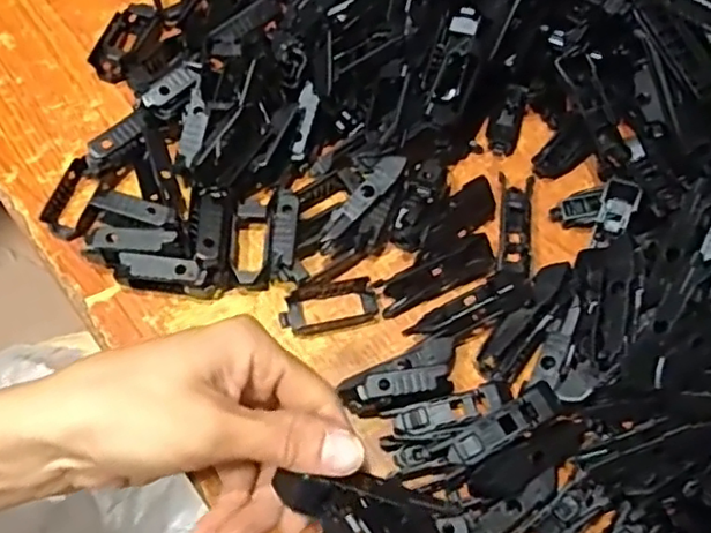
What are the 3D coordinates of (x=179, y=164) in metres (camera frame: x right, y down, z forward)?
(-0.097, -0.056, 0.391)

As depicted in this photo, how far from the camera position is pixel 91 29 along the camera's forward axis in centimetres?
44.6

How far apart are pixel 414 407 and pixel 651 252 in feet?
0.481

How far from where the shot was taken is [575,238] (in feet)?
1.334

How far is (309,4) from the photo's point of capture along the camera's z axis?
1.258 ft

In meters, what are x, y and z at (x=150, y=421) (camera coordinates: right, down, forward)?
(-0.068, 0.051, 0.234)

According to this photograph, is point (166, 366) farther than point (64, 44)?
No

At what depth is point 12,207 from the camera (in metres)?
0.395

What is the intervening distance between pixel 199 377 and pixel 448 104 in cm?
22.7

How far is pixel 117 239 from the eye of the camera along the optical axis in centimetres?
36.5

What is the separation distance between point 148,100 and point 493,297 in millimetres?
219

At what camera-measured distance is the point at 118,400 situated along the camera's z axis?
235 mm

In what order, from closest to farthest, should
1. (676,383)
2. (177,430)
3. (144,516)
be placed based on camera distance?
(177,430), (676,383), (144,516)

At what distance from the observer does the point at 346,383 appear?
13.53 inches

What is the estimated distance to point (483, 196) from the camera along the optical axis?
402 mm

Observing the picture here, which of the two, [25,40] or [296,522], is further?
[25,40]

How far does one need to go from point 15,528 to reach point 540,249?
31.8cm

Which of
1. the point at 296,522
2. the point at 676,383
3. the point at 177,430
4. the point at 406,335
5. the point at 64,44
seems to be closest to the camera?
the point at 177,430

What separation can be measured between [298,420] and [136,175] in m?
0.222

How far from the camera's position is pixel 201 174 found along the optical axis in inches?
15.54

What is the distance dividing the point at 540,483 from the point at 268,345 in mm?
157

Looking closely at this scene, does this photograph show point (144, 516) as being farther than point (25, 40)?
Yes

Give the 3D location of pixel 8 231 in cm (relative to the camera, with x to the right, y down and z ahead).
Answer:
(-51.2, -5.2, 104.8)
